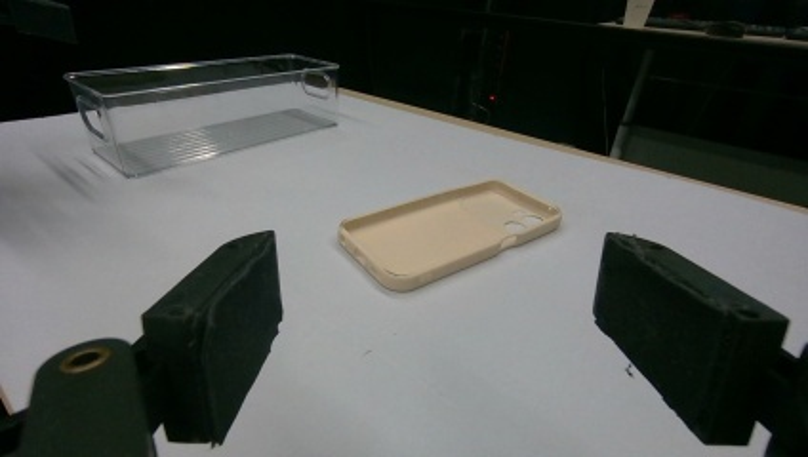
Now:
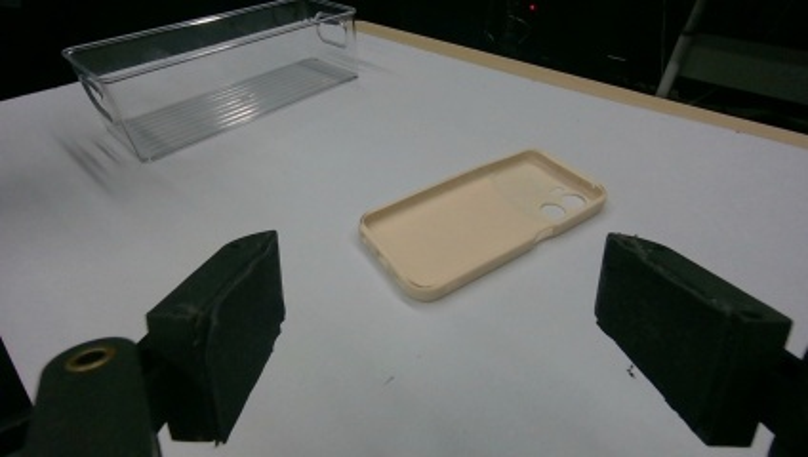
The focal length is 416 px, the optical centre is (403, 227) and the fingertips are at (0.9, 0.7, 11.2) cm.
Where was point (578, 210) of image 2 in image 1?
[538, 224]
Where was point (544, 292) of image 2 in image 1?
[509, 286]
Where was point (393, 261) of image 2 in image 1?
[371, 257]
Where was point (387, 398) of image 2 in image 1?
[365, 367]
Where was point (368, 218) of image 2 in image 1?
[348, 223]
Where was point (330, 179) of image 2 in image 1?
[310, 197]
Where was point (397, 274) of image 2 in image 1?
[374, 268]
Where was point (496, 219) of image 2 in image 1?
[465, 231]
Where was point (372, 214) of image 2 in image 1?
[352, 221]
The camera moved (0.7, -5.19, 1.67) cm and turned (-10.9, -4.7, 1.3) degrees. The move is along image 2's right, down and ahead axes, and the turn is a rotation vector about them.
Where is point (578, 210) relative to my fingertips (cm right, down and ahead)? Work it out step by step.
In image 1: (538, 224)
Lens distortion: small
With the camera's turn undone = (538, 224) rotated by (10.9, 4.7, -1.3) degrees = (579, 139)
Disparity in y = 139 − 210 = -71 px
Pixels from centre = 139 − 227 = -88 px
Depth = (focal length × move down − pixels from centre × move ahead) ÷ disparity = (416 × (-5.19) − (-88) × 1.67) ÷ (-71) = (-2159.04 − (-146.96)) ÷ (-71) = -2012.08 ÷ (-71) = 28.3 cm
Right of the camera = (x − centre x) × depth ÷ focal length = (578 − 403) × 28.3 ÷ 416 = 11.9 cm
Down from the camera = (y − centre y) × depth ÷ focal length = (210 − 227) × 28.3 ÷ 416 = -1.2 cm
Offset = (right, down, depth) − fingertips = (11.9, -1.2, 28.3) − (0.9, 0.7, 11.2) = (11.0, -1.9, 17.1) cm
Between the fingers? no
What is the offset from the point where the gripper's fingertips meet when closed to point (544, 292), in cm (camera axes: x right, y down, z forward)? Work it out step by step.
In image 1: (509, 286)
Lens distortion: small
With the camera's turn undone = (509, 286) rotated by (10.9, 4.7, -1.3) degrees = (546, 204)
Disparity in y = 204 − 292 = -88 px
Pixels from centre = 204 − 227 = -23 px
Depth = (focal length × move down − pixels from centre × move ahead) ÷ disparity = (416 × (-5.19) − (-23) × 1.67) ÷ (-88) = (-2159.04 − (-38.41)) ÷ (-88) = -2120.63 ÷ (-88) = 24.1 cm
Right of the camera = (x − centre x) × depth ÷ focal length = (544 − 403) × 24.1 ÷ 416 = 8.2 cm
Down from the camera = (y − centre y) × depth ÷ focal length = (292 − 227) × 24.1 ÷ 416 = 3.8 cm
Offset = (right, down, depth) − fingertips = (8.2, 3.8, 24.1) − (0.9, 0.7, 11.2) = (7.3, 3.1, 12.9) cm
Between the fingers? no
